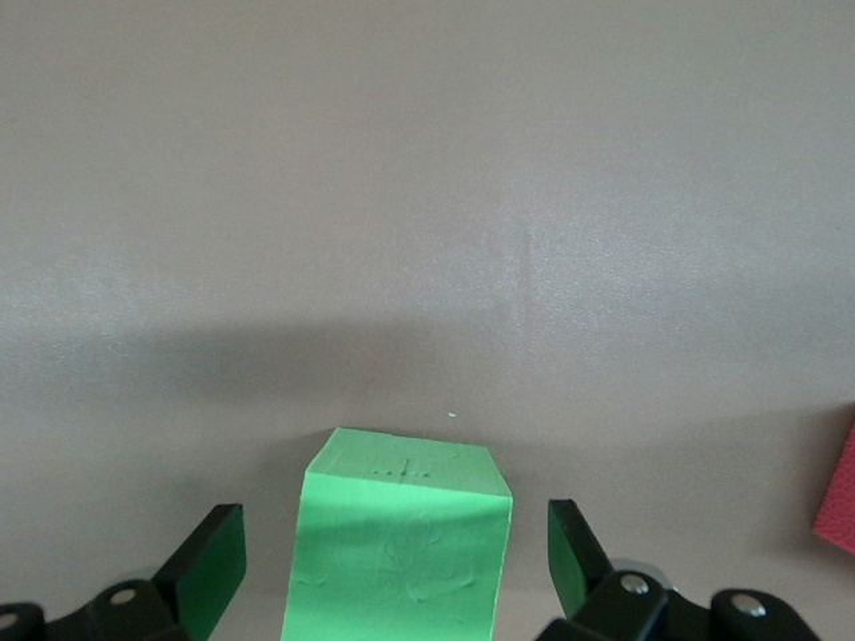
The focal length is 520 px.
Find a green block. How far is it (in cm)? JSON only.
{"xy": [405, 517], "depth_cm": 14.5}
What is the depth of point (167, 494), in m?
0.20
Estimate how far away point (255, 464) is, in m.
0.20
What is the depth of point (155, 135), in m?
0.20
